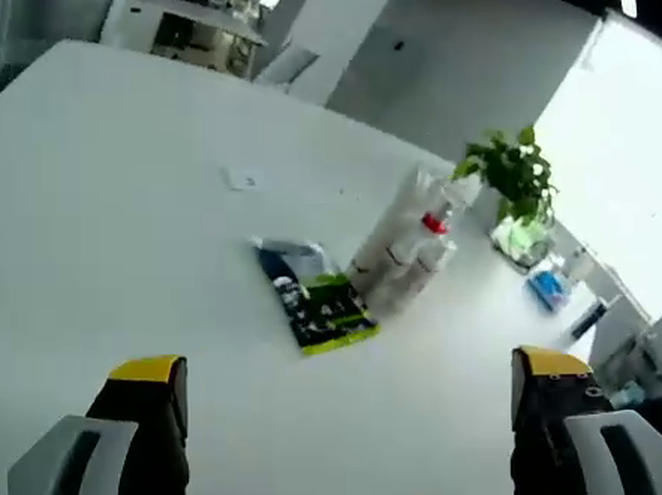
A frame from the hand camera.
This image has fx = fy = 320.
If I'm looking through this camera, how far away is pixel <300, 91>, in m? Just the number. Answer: 2.682
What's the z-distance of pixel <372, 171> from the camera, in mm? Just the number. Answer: 813
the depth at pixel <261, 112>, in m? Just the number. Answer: 0.728
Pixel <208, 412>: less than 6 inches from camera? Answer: No.
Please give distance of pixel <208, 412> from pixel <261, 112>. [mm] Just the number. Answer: 697
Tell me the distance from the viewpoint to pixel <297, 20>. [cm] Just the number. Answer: 209.8
